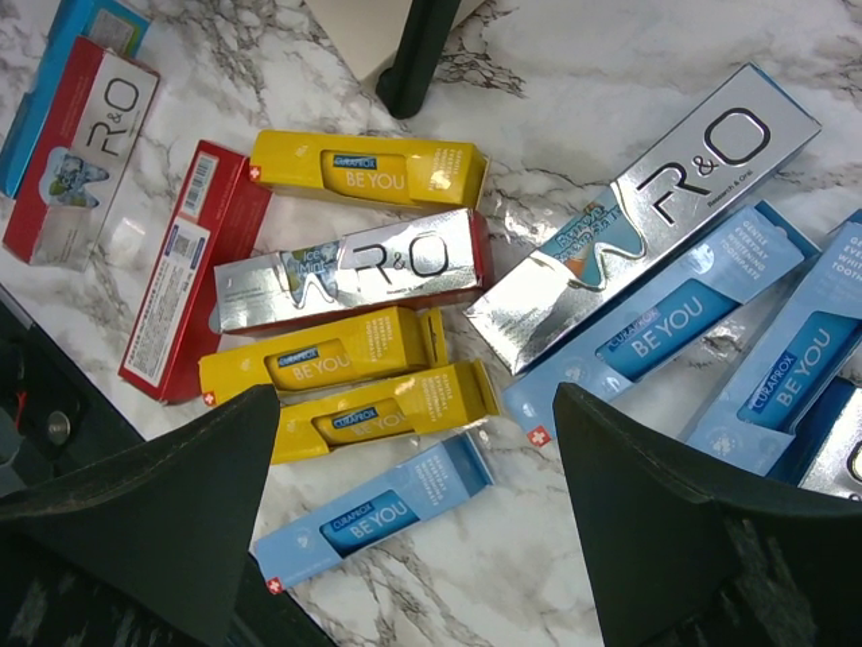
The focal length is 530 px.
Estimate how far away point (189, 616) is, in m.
0.094
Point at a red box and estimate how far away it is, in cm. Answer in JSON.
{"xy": [220, 209], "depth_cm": 36.4}
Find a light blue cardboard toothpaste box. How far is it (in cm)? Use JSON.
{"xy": [756, 248], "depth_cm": 25.3}
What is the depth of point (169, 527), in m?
0.088
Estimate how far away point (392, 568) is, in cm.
35.2
